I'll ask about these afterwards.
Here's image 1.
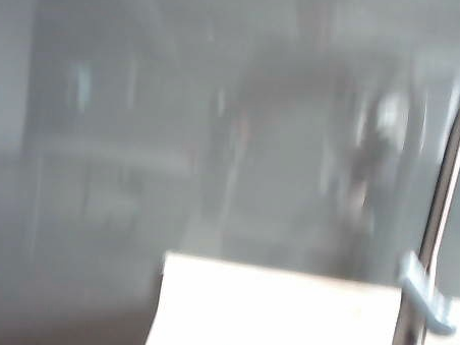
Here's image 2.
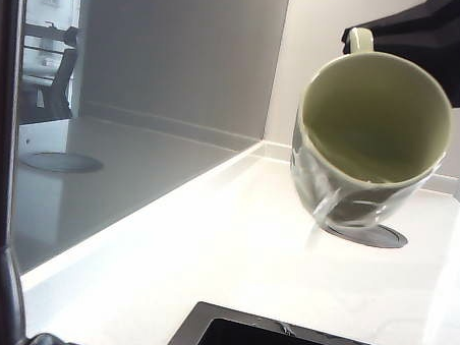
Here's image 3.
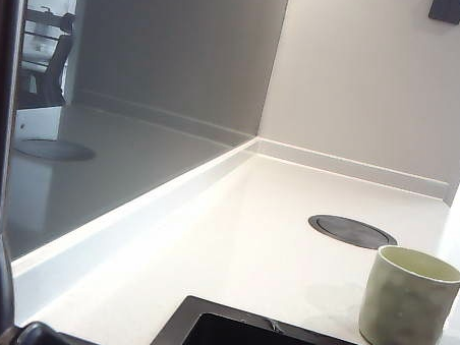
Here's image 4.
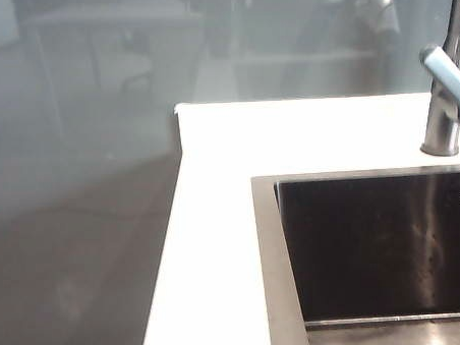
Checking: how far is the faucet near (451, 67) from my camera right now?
18.5 in

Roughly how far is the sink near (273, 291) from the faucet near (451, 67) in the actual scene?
12.1 in

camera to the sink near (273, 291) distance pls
13.2 in

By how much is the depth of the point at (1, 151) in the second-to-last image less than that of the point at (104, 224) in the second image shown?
12.6 in

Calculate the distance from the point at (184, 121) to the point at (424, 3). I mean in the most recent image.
13.4 in

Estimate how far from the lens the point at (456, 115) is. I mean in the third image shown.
49.5 in

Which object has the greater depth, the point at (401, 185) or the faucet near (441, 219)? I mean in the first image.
The point at (401, 185)

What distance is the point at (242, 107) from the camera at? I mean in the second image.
42.1 in

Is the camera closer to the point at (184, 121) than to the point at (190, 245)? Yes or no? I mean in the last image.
No

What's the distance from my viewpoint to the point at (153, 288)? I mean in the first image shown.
25.7 in

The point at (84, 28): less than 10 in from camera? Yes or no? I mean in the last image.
No

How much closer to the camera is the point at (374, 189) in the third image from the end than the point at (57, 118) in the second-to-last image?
6.6 in

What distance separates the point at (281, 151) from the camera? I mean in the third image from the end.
54.2 in

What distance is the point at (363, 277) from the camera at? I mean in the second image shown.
24.8 in

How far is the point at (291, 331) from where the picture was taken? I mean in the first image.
24.5 in

